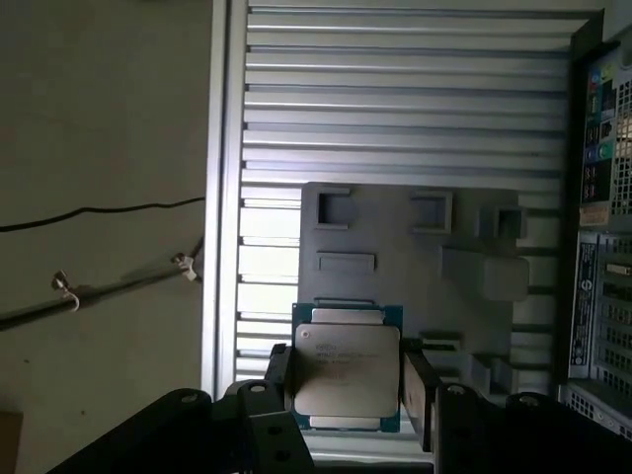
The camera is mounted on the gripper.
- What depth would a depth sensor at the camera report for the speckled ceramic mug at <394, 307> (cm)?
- Not in the image.
- What's the distance to the slatted table at <394, 100> from the camera position (cm)?
- 39.7 cm.
- Find a grey fixture plate. Give the pixel, then the depth in cm.
- <394, 287>, 39.6 cm
